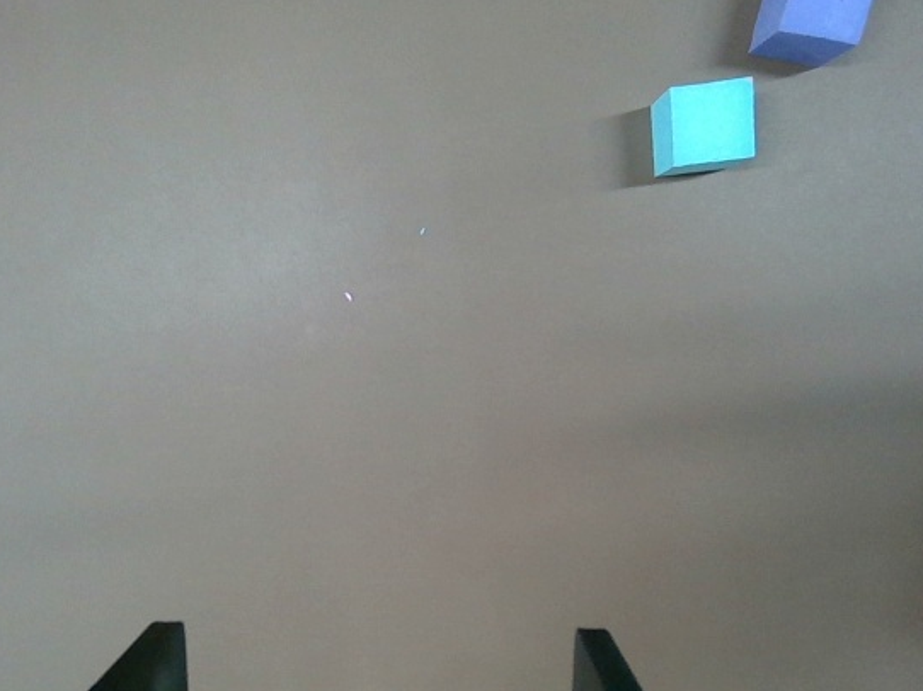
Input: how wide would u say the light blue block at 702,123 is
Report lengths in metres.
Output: About 0.074 m
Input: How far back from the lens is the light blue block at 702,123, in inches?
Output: About 19.7 in
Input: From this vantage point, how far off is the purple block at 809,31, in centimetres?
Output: About 48.4 cm
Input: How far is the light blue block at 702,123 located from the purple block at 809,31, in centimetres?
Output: About 9.6 cm
